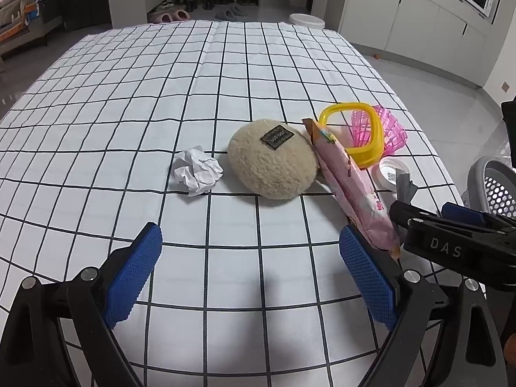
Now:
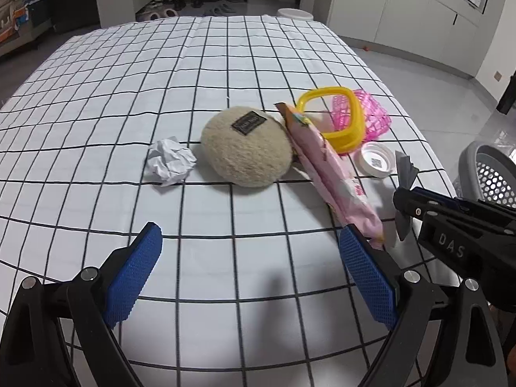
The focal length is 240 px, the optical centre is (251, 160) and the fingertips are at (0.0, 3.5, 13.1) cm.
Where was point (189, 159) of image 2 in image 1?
[217, 170]
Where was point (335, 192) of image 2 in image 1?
[357, 206]
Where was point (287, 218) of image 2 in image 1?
[310, 230]
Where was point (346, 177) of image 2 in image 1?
[368, 193]
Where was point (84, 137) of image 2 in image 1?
[103, 141]
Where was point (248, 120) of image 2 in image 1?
[276, 134]
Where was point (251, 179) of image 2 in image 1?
[278, 192]
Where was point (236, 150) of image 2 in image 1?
[265, 164]
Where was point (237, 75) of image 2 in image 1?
[258, 84]
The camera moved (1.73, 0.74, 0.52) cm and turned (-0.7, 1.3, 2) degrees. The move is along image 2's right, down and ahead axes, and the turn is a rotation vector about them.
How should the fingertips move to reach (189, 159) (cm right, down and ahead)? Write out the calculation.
Match in image 1: (217, 170)
Lens distortion: small
With the camera's turn undone = (217, 170) rotated by (0.7, -1.3, -2) degrees = (212, 168)
Disparity in x = 212 - 189 = 23 px
Pixels from centre = 212 - 251 = -39 px
Depth = (focal length * move right - pixels from centre * move ahead) / disparity = (240 * 1.73 - (-39) * 0.52) / 23 = (415.2 - (-20.28)) / 23 = 435.48 / 23 = 18.9 cm
Right of the camera = (x - centre x) * depth / focal length = (189 - 251) * 18.9 / 240 = -4.9 cm
Down from the camera = (y - centre y) * depth / focal length = (159 - 160) * 18.9 / 240 = -0.1 cm
From the fingertips = (right, down, depth) - fingertips = (-4.9, -0.1, 18.9) - (0.0, 3.5, 13.1) = (-4.9, -3.6, 5.8) cm
Between the fingers? no
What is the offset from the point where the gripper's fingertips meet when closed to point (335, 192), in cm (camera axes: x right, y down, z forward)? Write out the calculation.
Match in image 1: (357, 206)
Lens distortion: too large to triangulate
Depth by eye ~ 16.5 cm
Right of the camera ~ 6.1 cm
Down from the camera ~ 2.4 cm
From the fingertips = (right, down, depth) - fingertips = (6.1, 2.4, 16.5) - (0.0, 3.5, 13.1) = (6.1, -1.1, 3.4) cm
Between the fingers? no
